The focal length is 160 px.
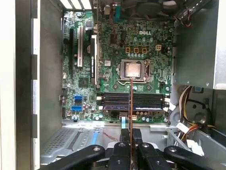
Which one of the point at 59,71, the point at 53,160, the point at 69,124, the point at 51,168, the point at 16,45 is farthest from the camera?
the point at 69,124

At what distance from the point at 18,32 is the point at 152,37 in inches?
10.20

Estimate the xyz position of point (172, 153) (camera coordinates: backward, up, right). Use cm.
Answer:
(-10.1, -4.5, 3.9)

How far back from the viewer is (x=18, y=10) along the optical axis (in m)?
0.195

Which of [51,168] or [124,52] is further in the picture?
[124,52]

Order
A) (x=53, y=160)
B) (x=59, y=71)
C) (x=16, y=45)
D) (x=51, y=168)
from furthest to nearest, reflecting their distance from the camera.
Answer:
(x=59, y=71) > (x=53, y=160) > (x=16, y=45) > (x=51, y=168)

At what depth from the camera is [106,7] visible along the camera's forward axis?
0.319 meters

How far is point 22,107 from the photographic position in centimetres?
20.1

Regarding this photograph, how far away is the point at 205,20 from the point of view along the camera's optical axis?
234 mm

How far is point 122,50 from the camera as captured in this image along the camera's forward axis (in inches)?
13.80

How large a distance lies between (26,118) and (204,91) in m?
0.367

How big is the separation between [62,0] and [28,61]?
0.560 ft

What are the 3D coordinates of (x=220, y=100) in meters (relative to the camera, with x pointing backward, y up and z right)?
(-0.337, -0.036, 0.239)

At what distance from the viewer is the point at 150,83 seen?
35.4 centimetres

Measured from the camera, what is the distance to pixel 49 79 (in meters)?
0.292

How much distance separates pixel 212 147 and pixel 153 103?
13.6cm

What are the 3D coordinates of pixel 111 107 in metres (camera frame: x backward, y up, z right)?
(-0.341, -0.049, -0.003)

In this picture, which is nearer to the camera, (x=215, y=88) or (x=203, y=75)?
(x=215, y=88)

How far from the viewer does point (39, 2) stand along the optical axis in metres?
0.199

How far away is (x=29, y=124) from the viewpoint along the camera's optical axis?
8.00 inches

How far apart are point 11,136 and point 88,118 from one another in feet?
0.617

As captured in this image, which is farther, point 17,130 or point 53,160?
point 53,160

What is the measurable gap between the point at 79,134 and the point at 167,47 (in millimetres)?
267
